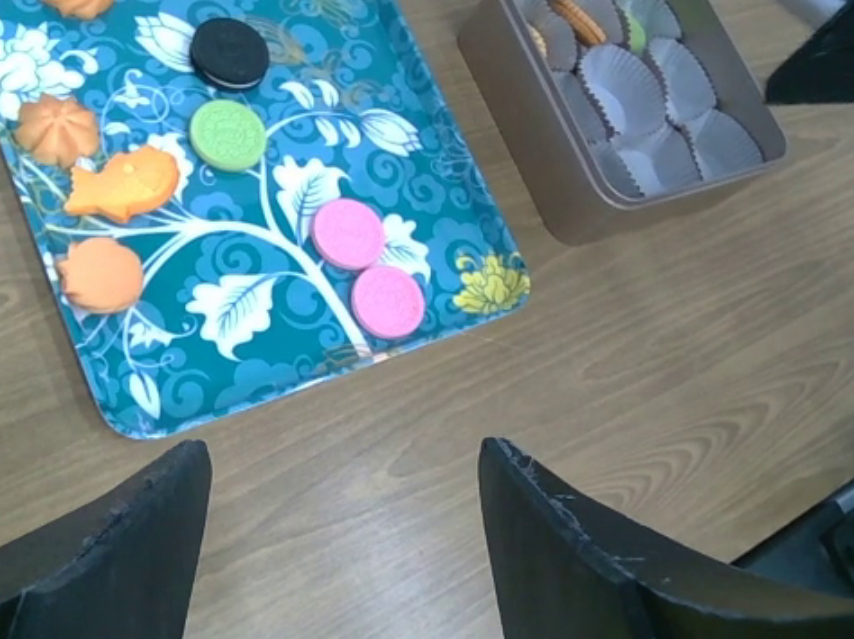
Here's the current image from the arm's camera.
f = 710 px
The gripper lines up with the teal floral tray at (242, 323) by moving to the left.
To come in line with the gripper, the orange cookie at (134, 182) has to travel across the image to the right.
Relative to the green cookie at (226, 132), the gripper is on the right.
